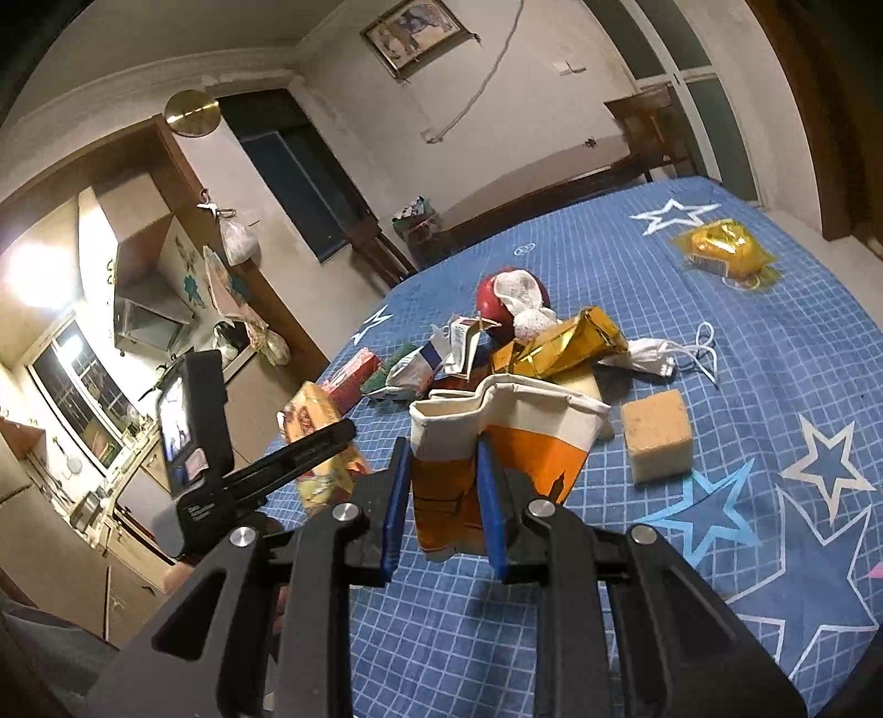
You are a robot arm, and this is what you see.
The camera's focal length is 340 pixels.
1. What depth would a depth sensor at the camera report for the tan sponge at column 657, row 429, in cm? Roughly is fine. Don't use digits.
sixteen centimetres
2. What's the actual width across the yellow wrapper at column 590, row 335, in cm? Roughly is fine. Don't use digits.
three centimetres
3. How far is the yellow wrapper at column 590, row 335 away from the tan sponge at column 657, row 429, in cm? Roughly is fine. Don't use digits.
nine centimetres
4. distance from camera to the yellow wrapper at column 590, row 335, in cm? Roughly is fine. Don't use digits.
twenty-two centimetres
